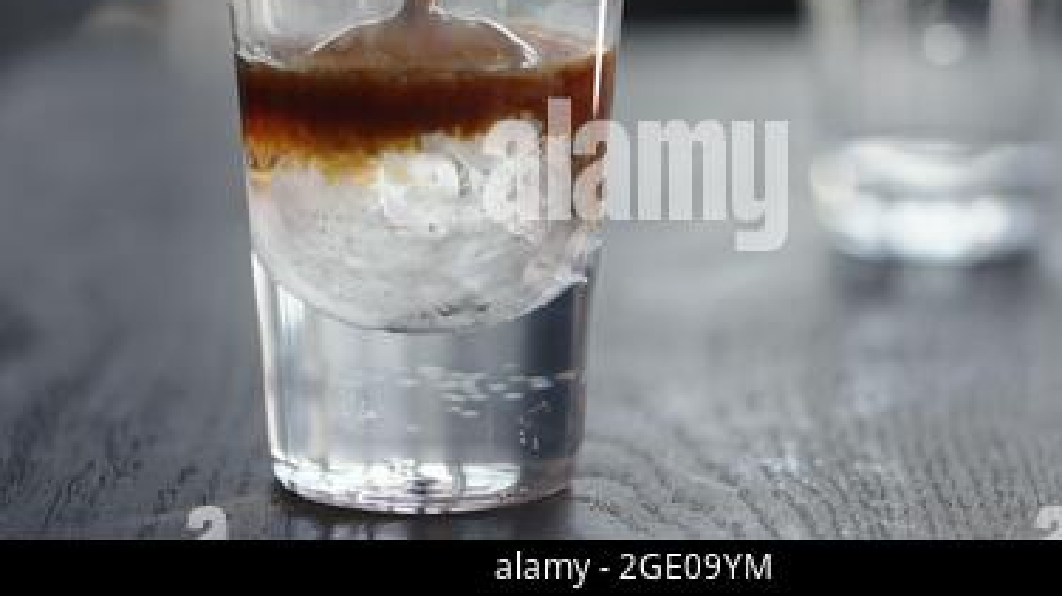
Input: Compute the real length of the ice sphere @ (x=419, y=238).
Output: 63 mm.
